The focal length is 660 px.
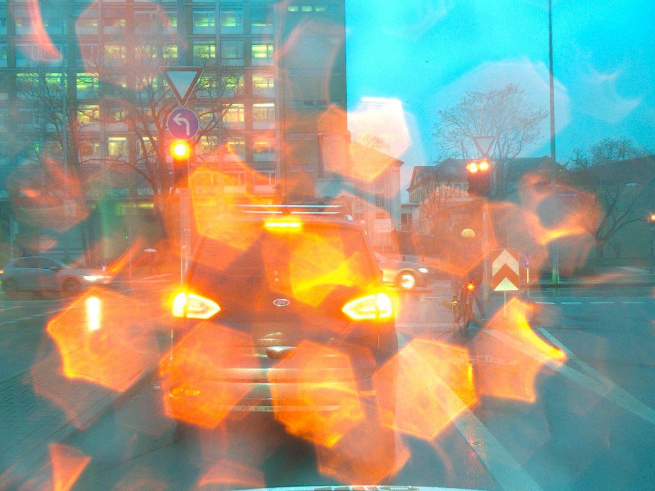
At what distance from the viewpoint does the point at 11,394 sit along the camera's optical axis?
6.22 meters

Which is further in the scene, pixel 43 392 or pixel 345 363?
pixel 43 392

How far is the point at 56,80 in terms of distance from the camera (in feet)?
38.6

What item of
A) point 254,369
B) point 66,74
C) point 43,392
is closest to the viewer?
point 254,369

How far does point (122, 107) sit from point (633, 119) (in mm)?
9273

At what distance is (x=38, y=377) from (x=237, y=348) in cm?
336

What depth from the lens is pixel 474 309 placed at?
1246 centimetres

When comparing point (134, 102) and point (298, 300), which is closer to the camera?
point (298, 300)

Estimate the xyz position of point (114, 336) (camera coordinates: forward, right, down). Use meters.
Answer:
(9.83, -3.15, 1.29)

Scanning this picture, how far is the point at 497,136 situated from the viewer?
1547 cm

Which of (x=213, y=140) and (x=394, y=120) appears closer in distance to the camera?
(x=213, y=140)

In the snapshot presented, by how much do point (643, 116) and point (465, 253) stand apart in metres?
3.89

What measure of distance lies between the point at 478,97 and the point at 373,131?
3.86m

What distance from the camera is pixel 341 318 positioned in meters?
4.72

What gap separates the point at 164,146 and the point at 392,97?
5.73 m

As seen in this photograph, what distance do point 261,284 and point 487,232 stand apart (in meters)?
8.53

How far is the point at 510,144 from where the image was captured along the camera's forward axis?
15383 millimetres

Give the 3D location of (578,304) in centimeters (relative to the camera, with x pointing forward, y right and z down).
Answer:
(1204, 458, 103)

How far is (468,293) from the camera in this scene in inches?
491

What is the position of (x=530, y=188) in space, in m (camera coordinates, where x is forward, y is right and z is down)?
(12.31, 3.80, -1.03)

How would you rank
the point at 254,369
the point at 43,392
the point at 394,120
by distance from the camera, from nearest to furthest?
the point at 254,369, the point at 43,392, the point at 394,120

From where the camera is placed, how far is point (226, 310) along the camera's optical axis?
189 inches

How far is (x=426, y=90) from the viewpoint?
50.9 ft
